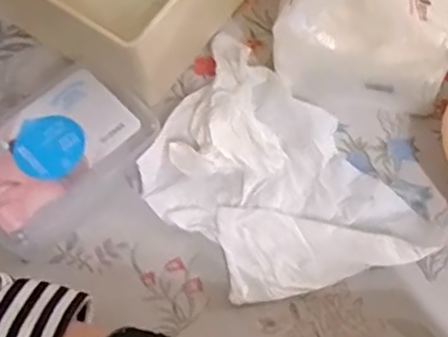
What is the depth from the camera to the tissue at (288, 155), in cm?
32.4
